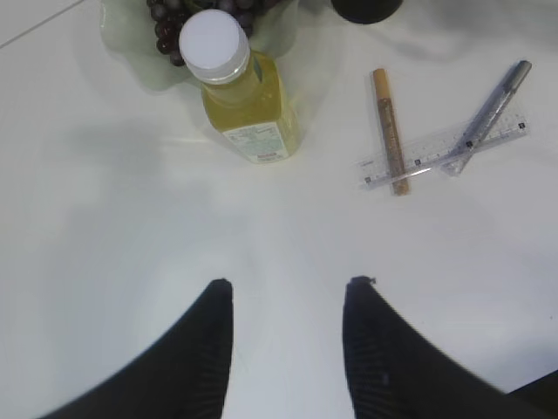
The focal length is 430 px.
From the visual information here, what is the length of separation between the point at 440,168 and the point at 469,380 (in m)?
0.37

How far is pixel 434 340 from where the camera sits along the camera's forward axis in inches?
15.70

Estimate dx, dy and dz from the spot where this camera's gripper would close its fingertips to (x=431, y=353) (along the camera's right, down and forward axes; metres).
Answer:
(0.026, -0.002, -0.040)

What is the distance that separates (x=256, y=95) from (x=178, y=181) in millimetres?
190

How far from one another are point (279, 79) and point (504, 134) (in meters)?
0.24

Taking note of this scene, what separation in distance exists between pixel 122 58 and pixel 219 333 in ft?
1.52

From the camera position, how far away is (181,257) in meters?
0.45

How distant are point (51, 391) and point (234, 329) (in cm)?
20.4

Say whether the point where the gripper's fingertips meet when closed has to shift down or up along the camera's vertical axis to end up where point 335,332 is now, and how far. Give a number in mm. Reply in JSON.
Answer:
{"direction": "down", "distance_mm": 99}

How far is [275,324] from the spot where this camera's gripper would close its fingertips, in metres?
0.32

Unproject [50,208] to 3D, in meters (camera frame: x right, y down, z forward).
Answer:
(-0.253, 0.014, 0.477)

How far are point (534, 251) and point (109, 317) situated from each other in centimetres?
42.0

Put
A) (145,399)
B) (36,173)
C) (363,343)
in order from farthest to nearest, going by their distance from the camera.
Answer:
1. (36,173)
2. (363,343)
3. (145,399)

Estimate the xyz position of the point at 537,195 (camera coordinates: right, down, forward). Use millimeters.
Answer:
(239, 0, 402)

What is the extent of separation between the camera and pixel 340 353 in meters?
0.41

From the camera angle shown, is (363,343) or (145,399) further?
(363,343)

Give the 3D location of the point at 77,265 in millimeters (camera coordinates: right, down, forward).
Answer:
(-216, 75, 462)

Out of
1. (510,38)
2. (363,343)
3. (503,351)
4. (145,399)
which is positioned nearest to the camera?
(145,399)

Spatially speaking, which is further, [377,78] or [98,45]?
[98,45]

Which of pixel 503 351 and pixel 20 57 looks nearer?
pixel 503 351

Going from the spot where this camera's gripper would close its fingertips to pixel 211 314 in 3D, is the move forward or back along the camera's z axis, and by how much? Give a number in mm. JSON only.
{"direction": "back", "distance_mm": 25}

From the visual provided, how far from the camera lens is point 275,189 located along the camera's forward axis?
44.1cm

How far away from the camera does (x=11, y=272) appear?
47.3 cm

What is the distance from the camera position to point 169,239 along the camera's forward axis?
17.75 inches

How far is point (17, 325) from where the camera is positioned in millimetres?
462

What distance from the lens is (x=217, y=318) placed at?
0.10 metres

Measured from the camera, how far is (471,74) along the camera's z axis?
0.43 m
